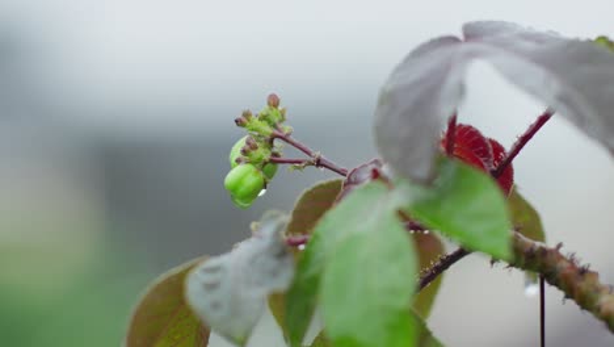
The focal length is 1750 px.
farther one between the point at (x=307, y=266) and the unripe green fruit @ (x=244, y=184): The unripe green fruit @ (x=244, y=184)
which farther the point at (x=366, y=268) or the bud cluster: The bud cluster
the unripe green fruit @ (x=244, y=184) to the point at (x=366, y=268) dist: 111 millimeters
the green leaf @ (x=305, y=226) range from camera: 441 millimeters
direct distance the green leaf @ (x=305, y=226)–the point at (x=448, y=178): 85 millimeters
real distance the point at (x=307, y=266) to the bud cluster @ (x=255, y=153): 87 millimeters
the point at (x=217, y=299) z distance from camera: 364 millimeters
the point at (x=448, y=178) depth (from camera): 362 millimeters
